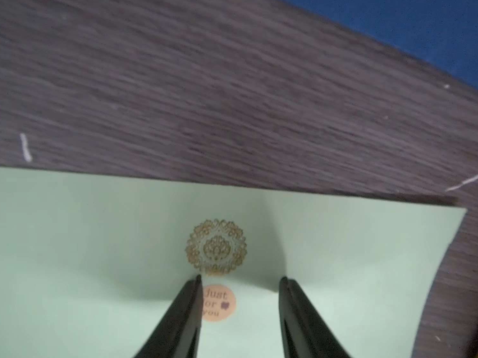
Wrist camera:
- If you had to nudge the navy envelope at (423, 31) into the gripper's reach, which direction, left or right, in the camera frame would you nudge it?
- left
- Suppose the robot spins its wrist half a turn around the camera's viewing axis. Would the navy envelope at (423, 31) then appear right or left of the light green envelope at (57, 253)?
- left
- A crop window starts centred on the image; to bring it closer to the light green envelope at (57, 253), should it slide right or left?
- left
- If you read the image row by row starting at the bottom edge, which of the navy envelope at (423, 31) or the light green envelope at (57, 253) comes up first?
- the light green envelope
